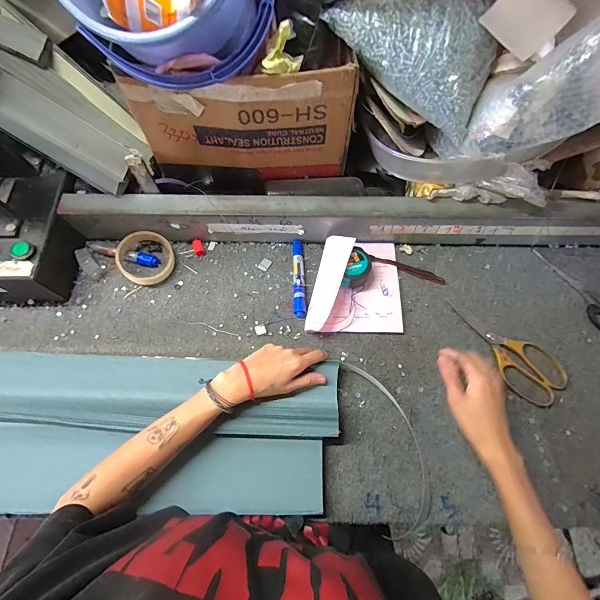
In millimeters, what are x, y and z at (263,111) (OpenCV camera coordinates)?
(-48, -250, 431)

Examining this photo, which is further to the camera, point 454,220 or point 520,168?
point 454,220

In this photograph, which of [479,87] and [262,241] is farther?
[262,241]

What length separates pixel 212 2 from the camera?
31.2cm

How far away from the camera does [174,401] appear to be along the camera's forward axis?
44.1cm

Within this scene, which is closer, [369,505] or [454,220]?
[369,505]

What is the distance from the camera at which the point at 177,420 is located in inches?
15.43

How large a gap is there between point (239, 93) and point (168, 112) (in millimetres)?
113

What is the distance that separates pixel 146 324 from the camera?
0.52m

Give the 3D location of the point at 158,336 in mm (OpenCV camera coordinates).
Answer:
(-222, 57, 511)

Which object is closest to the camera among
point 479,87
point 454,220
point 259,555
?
point 259,555

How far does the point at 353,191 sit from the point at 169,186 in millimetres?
303

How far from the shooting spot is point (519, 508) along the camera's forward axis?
337 mm

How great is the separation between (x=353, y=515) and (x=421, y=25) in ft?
1.98

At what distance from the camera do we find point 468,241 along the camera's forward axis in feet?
1.83

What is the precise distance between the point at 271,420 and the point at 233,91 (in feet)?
1.37

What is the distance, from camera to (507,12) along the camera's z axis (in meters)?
0.35

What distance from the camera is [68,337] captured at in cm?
50.5

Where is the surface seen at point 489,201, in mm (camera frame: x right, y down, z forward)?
(291, -151, 499)

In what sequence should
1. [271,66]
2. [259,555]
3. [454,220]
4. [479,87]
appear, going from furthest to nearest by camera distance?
[454,220] > [479,87] > [271,66] > [259,555]

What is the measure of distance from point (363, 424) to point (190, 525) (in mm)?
262

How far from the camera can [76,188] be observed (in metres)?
0.54

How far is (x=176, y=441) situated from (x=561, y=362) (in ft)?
1.81
